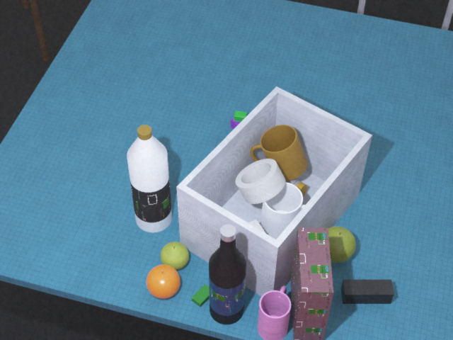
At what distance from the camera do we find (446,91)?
215.4 cm

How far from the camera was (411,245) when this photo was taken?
1.823 meters

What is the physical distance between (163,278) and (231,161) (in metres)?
0.316

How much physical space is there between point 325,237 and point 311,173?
0.395 meters

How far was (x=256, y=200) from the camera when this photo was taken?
5.761 ft

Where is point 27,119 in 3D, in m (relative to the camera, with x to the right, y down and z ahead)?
(-0.532, -0.135, 2.071)

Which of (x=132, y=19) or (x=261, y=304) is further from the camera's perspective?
(x=132, y=19)

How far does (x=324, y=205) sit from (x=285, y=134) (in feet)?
0.798

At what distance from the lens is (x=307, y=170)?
195.9 cm

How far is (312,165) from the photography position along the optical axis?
1.933m

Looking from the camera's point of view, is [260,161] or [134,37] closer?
[260,161]

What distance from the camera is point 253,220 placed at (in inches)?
70.41

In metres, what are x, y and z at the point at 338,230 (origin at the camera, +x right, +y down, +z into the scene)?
(0.254, 0.137, 1.756)

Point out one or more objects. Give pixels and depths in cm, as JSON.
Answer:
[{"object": "block", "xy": [367, 291], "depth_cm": 169.7}]

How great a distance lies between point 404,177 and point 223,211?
1.890ft

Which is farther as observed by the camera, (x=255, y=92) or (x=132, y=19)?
(x=132, y=19)

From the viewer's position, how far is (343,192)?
178.1 cm

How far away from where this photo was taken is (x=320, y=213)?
1698 millimetres
